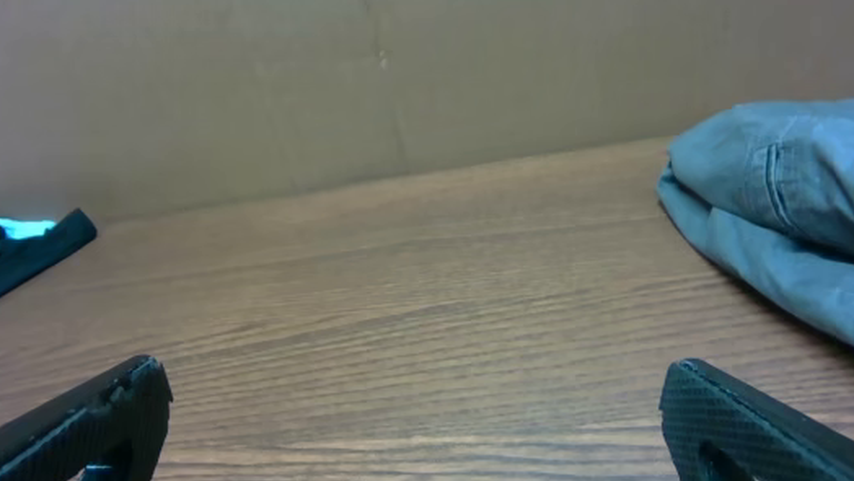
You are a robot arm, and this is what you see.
What lateral correction lines the TCP up with the shorts near (810, 211)? Measure in centimetres. Reply in plain English.
=> Around 23.5 cm to the right.
What's the approach distance from the fingertips to the shorts near (810, 211)? Measure in centimetres. Reply in plain English.
=> About 20.9 cm.
